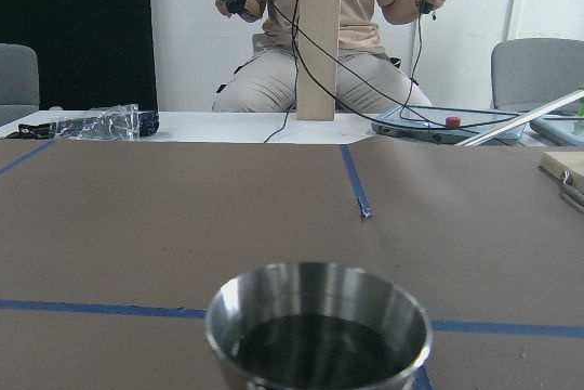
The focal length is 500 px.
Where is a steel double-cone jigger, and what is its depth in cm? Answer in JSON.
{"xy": [320, 345], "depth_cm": 13.4}
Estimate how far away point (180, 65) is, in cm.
251.8
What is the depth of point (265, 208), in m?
0.47
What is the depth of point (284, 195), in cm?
49.8
